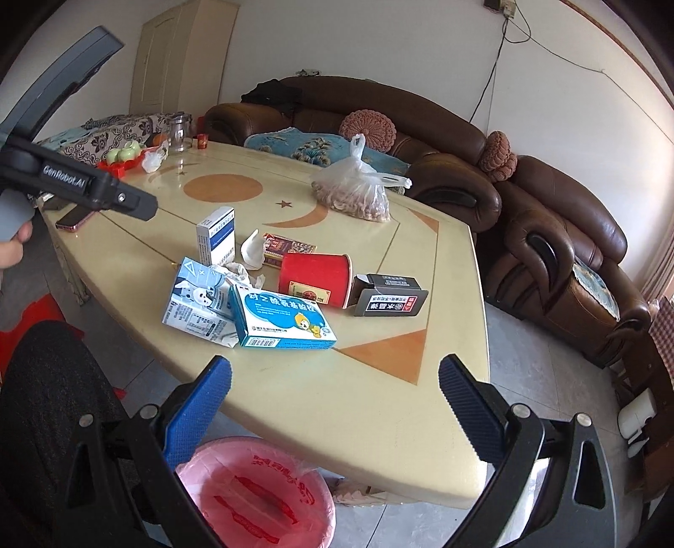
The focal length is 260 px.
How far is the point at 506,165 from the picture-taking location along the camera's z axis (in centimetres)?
131.6

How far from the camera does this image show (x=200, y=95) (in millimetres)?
1865

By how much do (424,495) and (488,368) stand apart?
20.8 centimetres

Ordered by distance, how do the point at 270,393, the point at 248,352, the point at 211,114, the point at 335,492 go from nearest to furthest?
1. the point at 270,393
2. the point at 248,352
3. the point at 335,492
4. the point at 211,114

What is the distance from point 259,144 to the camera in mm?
1274

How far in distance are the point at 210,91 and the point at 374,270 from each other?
2885 millimetres

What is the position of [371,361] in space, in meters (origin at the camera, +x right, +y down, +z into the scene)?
(0.043, 0.090, 0.288)

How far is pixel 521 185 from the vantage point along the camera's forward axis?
1334mm

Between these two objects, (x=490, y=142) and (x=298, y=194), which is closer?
(x=298, y=194)

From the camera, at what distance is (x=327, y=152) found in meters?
1.23

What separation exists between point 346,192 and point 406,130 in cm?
130.2

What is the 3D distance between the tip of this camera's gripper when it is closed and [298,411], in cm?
13.2

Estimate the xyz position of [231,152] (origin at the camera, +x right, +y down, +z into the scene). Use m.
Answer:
(-0.378, -0.486, 0.815)

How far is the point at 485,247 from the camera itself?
1.25 meters

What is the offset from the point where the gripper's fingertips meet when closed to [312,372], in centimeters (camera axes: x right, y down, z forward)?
(-2.3, 5.6, 13.2)

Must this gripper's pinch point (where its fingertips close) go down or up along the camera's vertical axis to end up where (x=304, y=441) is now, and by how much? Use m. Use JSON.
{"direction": "down", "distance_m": 0.106}

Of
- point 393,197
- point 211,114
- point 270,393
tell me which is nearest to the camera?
point 270,393

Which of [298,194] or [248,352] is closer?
[248,352]

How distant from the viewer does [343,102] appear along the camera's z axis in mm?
1494

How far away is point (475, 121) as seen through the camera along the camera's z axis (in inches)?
56.40

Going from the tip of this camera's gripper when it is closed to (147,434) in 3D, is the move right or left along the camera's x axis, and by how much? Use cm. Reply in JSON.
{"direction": "left", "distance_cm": 6.0}

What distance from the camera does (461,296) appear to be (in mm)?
430

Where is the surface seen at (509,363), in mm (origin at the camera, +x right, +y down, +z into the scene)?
(811, 366, 950)

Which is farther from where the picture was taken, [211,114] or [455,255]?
[211,114]

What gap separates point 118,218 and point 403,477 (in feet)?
2.06

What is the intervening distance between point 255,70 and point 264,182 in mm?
2215

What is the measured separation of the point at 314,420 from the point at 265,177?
638mm
